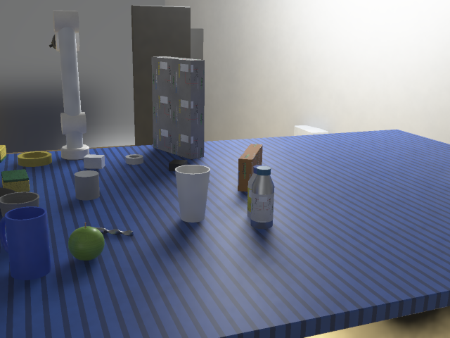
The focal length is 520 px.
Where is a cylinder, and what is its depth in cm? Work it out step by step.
Pixel: (86, 185)
Edge pixels: (86, 170), (87, 199)
Size in pixels = sqrt((87 - 86)^2 + (199 - 170)^2) = 29 px
Physical size ≈ 7.2 cm
Distance = focal length * physical size / size in pixels = 520 * 7.2 / 29 = 129.1 cm
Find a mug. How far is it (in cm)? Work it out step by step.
Pixel: (27, 242)
Edge pixels: (22, 207), (27, 280)
Size in pixels = sqrt((27 - 22)^2 + (280 - 207)^2) = 73 px
Physical size ≈ 12.5 cm
Distance = focal length * physical size / size in pixels = 520 * 12.5 / 73 = 89.0 cm
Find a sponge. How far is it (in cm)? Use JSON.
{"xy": [15, 180], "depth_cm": 129.3}
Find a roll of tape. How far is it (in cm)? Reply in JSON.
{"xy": [34, 162], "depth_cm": 154.2}
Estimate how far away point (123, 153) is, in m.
1.718
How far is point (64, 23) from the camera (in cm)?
157.0
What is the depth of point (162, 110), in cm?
173.2
